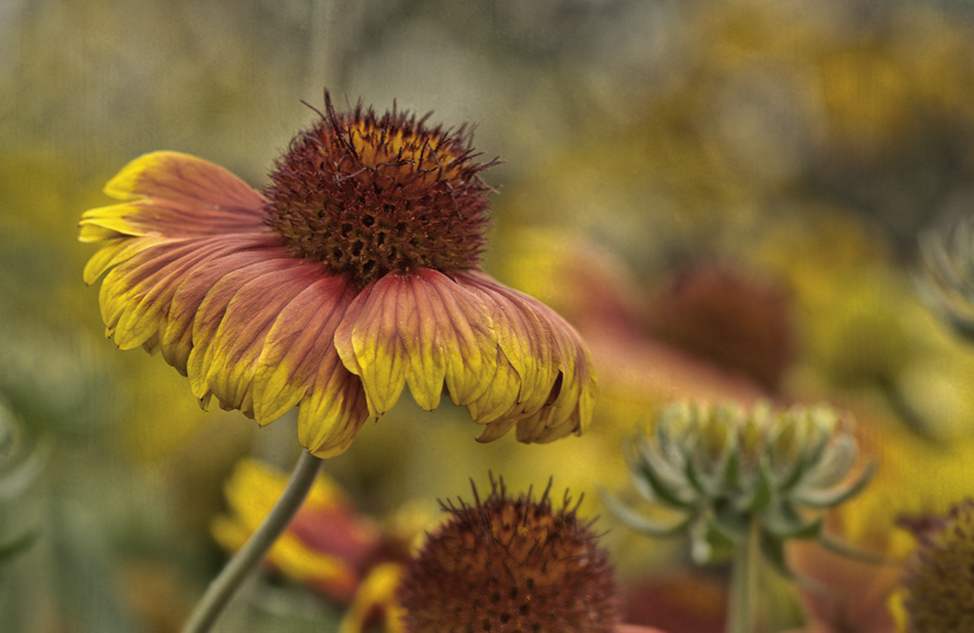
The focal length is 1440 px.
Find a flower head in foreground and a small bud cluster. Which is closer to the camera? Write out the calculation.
Flower head in foreground: pixel (334, 283), depth ≈ 16.1 cm
Small bud cluster: pixel (742, 476), depth ≈ 20.4 cm
Compare the depths: 16.1 < 20.4
Closer to the camera: flower head in foreground
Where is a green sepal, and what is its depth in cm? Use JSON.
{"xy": [640, 519], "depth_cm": 20.6}
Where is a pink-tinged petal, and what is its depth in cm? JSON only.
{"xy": [175, 201], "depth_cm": 17.5}
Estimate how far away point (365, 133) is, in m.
0.17
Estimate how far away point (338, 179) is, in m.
0.16
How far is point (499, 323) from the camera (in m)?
0.16
